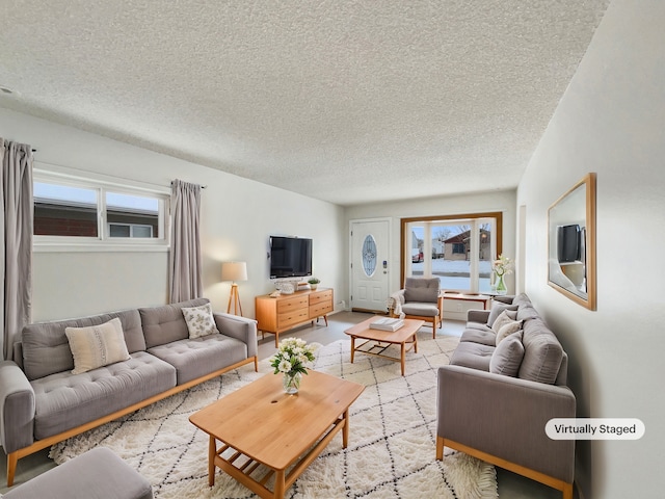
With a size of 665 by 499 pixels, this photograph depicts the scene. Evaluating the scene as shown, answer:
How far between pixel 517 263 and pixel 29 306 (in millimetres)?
6148

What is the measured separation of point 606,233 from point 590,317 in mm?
517

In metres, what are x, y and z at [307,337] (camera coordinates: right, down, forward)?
(-0.41, 1.42, 4.64)

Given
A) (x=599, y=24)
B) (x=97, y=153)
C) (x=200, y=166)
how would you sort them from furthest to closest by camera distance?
(x=200, y=166) → (x=97, y=153) → (x=599, y=24)

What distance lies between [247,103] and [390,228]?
4.70 metres

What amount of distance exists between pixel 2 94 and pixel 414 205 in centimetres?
586

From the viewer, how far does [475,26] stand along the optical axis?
1.43 metres

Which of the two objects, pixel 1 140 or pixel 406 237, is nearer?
pixel 1 140

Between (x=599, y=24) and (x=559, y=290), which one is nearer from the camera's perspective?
(x=599, y=24)

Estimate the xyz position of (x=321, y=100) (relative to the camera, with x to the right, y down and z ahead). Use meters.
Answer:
(-0.08, -1.13, 2.16)

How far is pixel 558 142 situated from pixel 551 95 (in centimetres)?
36

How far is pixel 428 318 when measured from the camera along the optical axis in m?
4.55

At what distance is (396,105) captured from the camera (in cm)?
223

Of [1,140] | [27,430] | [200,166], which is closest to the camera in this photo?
[27,430]

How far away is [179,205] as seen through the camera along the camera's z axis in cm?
350

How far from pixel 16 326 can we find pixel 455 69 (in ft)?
12.5

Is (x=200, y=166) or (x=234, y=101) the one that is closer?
(x=234, y=101)

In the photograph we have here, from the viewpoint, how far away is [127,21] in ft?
4.68

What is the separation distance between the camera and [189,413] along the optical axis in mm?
2461

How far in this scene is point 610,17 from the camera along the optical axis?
4.19 ft

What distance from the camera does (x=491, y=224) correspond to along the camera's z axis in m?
5.61

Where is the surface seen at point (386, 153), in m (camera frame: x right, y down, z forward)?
(0.62, -1.11, 3.31)

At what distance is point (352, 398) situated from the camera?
6.61 feet
